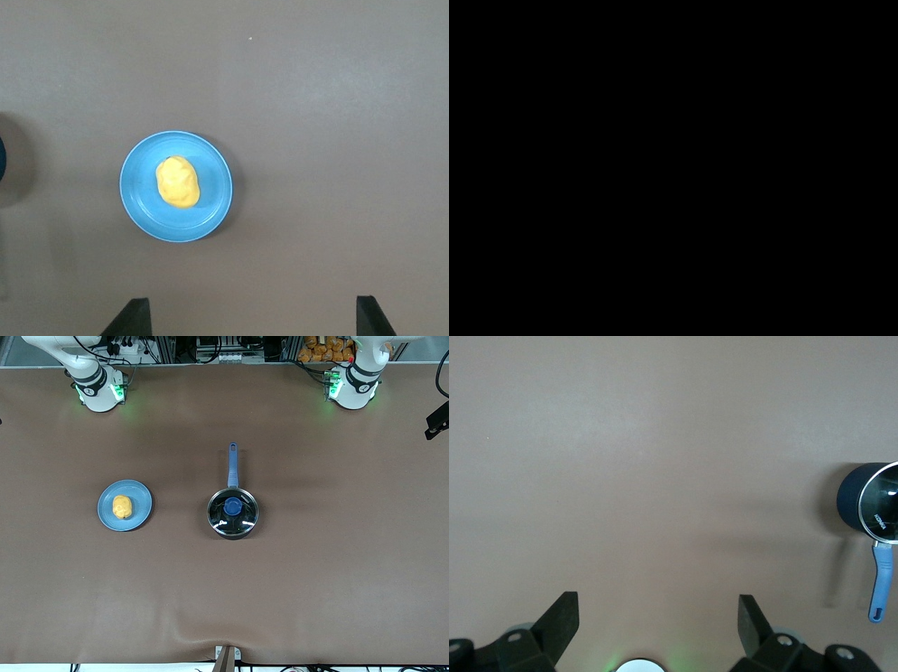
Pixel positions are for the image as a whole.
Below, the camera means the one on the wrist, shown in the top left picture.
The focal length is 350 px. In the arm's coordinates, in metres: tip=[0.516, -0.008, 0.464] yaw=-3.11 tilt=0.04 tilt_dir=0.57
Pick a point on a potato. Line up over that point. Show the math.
Potato: pixel (178, 182)
Going straight down, the gripper lands at: (276, 174)
Offset right in the picture ≈ -0.160 m
Offset up in the picture ≈ -0.006 m
Picture right, in the arm's axes = (cos(yaw), sin(yaw)) = (cos(-3.11), sin(-3.11)) = (-1.000, -0.032)
Picture up, in the arm's axes = (-sin(yaw), cos(yaw)) = (0.032, -1.000)
Move = offset right × picture right + offset up × picture up = -0.160 × (-1.000, -0.032) + (-0.006) × (0.032, -1.000) = (0.160, 0.011) m
Goal = tip + move = (0.516, -0.008) + (0.160, 0.011) = (0.676, 0.003) m
Length of the move = √(0.160² + 0.011²) = 0.160 m
Lined up to begin with (within 0.02 m)? 0.160 ≥ 0.02, so no
